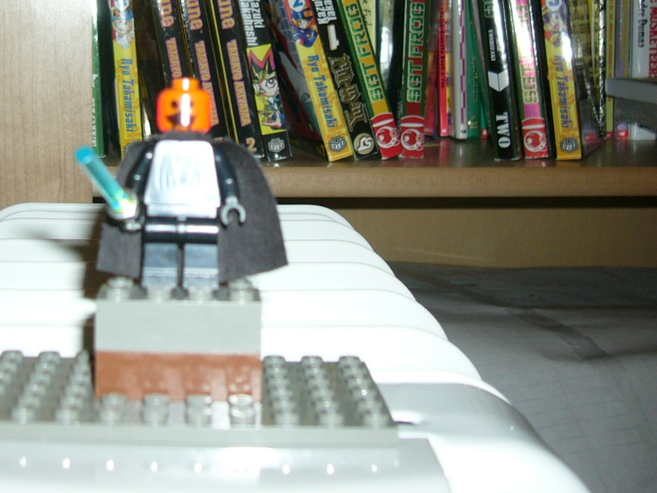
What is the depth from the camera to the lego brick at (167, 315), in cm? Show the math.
Edges: (95, 315), (261, 315)
Real size across the line of sight ≈ 3.3 cm
Apparent size = 261 - 95 = 166 px
Focal length ≈ 1190 px
Distance from the camera = focal length · real size / apparent size = 1190 · 3.3 / 166 = 23.7 cm
